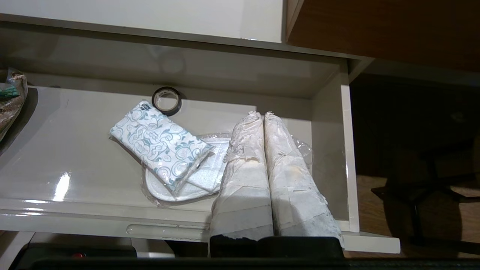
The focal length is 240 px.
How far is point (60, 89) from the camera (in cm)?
53.4
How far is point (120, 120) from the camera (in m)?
0.493
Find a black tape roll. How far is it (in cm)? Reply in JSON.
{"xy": [165, 90], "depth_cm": 54.4}
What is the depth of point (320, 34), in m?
0.338
